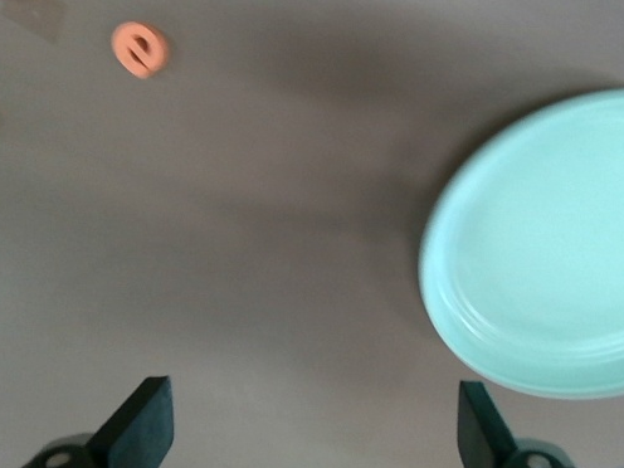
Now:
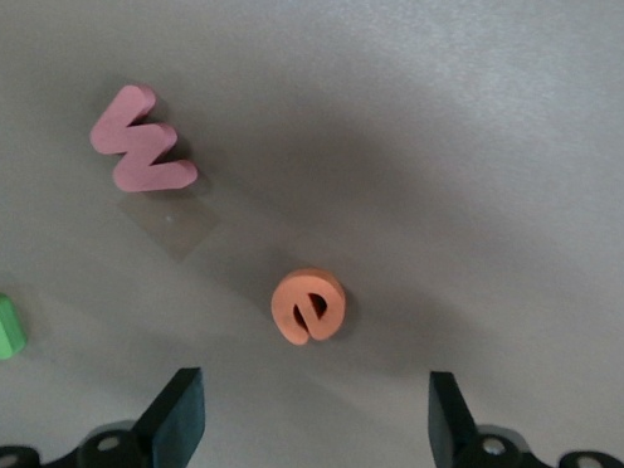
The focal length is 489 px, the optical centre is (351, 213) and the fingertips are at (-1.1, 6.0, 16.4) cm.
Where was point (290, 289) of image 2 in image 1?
[119, 35]
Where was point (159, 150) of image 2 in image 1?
out of view
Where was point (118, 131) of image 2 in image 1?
out of view
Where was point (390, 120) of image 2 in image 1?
out of view
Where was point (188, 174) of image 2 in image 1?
out of view
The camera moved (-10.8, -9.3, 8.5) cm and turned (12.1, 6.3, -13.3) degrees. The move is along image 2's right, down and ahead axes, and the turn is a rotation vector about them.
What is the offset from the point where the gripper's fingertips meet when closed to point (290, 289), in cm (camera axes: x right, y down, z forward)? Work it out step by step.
Same point in image 1: (119, 35)
Lens distortion: small
Corrected for the turn = (119, 35) rotated by (-12.1, -6.3, 13.3) degrees = (103, 85)
Parallax in y = 85 - 289 = -204 px
Pixels from centre = 85 - 213 = -128 px
Depth = (focal length * move down - pixels from centre * move ahead) / parallax = (489 * (-9.3) - (-128) * 8.5) / (-204) = (-4547.7 - (-1088)) / (-204) = -3459.7 / (-204) = 17.0 cm
Right of the camera = (x - centre x) * depth / focal length = (290 - 351) * 17.0 / 489 = -2.1 cm
Down from the camera = (y - centre y) * depth / focal length = (289 - 213) * 17.0 / 489 = 2.6 cm
From the fingertips = (right, down, depth) - fingertips = (-2.1, 2.6, 17.0) - (-1.1, 6.0, 16.4) = (-1.0, -3.4, 0.6) cm
Between the fingers? no
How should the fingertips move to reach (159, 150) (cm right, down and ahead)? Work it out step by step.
Same point in image 1: out of view, so can't triangulate
Depth ~ 15.9 cm
Right of the camera = (x - centre x) * depth / focal length = (159 - 351) * 15.9 / 489 = -6.2 cm
Down from the camera = (y - centre y) * depth / focal length = (150 - 213) * 15.9 / 489 = -2.0 cm
From the fingertips = (right, down, depth) - fingertips = (-6.2, -2.0, 15.9) - (-1.1, 6.0, 16.4) = (-5.1, -8.0, -0.5) cm
Between the fingers? no
